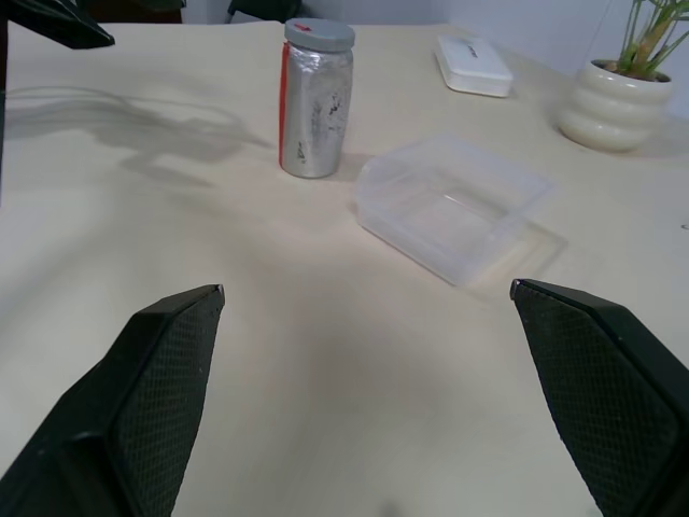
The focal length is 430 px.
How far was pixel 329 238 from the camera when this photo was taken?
29.1 centimetres

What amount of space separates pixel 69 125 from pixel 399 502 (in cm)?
39.4

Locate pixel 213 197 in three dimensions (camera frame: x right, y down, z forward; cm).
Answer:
(-9.2, -4.2, 31.4)

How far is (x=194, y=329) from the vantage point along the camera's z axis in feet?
0.269

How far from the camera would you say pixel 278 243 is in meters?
0.280

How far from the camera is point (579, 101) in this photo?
18.27 inches

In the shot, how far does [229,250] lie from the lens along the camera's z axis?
27.0cm

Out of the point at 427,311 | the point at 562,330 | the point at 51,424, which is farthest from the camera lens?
the point at 427,311

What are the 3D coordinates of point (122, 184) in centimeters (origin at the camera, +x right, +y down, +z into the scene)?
(-15.9, -5.2, 31.1)

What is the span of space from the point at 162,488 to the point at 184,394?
15mm

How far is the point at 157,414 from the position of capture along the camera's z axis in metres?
0.065

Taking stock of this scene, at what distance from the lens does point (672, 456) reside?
0.182 ft

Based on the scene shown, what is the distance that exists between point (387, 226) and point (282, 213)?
0.076 meters

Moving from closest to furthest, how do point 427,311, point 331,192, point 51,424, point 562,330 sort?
point 51,424 < point 562,330 < point 427,311 < point 331,192

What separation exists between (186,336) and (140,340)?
11 millimetres

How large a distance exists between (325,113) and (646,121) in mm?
358

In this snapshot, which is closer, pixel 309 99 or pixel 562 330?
pixel 562 330

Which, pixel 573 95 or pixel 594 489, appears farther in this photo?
pixel 573 95

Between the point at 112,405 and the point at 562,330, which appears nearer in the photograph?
the point at 112,405

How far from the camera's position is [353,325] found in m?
0.233

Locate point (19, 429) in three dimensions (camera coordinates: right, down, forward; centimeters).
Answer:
(-12.7, 7.0, 16.7)

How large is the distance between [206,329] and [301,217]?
22.2 cm

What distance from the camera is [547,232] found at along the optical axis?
326 millimetres
